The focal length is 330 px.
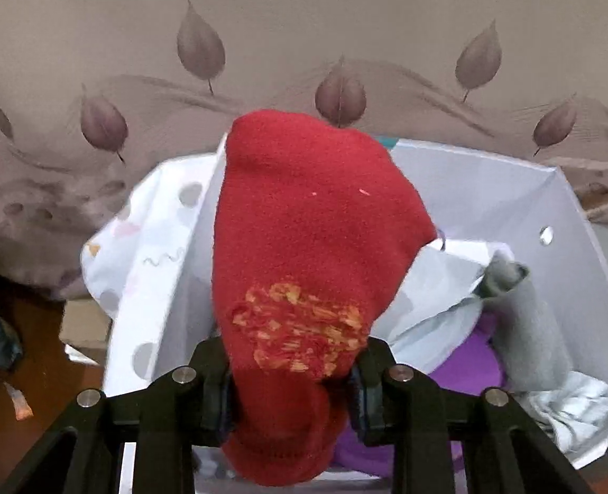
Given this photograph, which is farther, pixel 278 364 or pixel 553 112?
pixel 553 112

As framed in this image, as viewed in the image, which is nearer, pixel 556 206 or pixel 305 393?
pixel 305 393

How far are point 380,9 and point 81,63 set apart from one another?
1.057 ft

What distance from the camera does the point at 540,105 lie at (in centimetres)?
30.9

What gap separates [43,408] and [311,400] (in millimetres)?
926

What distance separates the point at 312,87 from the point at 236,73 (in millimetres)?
85

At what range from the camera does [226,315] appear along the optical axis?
82 millimetres

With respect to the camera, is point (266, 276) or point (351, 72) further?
point (351, 72)

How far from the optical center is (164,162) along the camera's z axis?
0.370 metres

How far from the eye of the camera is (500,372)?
6.24 inches

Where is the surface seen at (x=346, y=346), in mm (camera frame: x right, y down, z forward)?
(12, 27, 86)

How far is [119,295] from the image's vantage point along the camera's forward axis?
40.4 cm

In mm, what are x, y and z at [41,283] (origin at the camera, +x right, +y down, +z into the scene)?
(-581, 92, 551)

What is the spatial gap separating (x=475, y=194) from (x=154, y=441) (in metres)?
0.305

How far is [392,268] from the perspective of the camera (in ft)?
0.292

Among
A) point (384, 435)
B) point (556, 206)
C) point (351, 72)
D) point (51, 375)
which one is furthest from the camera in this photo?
point (51, 375)

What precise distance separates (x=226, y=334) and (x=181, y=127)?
0.361m

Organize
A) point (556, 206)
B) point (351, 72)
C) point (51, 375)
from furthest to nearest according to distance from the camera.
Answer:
1. point (51, 375)
2. point (351, 72)
3. point (556, 206)

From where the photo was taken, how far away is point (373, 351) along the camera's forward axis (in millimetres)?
94

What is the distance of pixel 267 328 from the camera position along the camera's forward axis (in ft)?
0.262

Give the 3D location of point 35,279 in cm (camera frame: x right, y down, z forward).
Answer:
(-60.2, 8.5, 54.9)

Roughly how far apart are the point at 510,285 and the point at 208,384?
0.174m

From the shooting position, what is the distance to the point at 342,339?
84 mm
